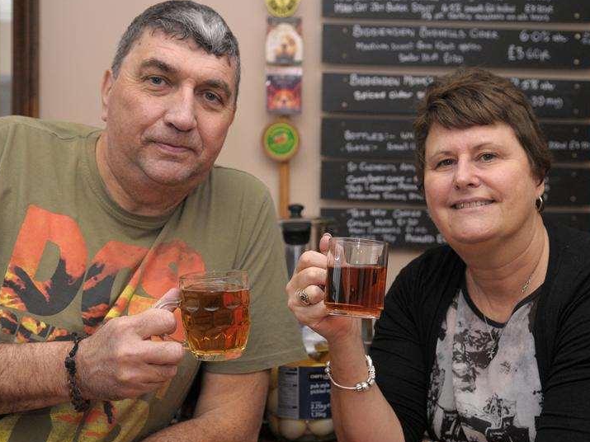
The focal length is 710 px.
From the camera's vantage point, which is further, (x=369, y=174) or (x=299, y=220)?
(x=369, y=174)

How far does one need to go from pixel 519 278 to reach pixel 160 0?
1.92 metres

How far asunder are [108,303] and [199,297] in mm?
390

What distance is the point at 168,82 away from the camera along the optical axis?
63.8 inches

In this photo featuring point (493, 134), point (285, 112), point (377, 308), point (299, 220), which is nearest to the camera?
point (377, 308)

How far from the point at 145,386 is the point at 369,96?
1852mm

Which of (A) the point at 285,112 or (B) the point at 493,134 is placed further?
(A) the point at 285,112

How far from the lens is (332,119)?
9.43ft

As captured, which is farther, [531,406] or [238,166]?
[238,166]

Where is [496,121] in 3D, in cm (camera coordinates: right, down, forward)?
(46, -23, 160)

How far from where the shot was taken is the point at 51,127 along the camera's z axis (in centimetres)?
177

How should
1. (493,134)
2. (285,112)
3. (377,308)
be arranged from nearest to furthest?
1. (377,308)
2. (493,134)
3. (285,112)

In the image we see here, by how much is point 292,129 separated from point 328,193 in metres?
0.29

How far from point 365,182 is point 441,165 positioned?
1.24 meters

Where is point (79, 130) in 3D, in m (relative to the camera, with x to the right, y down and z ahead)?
(-0.55, -0.23, 1.81)

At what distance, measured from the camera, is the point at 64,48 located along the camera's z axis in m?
2.88

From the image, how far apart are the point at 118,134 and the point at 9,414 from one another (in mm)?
649

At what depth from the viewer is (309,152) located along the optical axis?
2.91m

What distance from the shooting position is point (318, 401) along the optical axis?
170 cm

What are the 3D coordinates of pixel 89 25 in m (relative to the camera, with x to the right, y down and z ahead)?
(-0.83, -0.79, 2.88)

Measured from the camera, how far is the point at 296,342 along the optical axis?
1.69m

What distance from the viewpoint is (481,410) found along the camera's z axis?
161cm

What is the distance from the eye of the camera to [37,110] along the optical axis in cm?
281
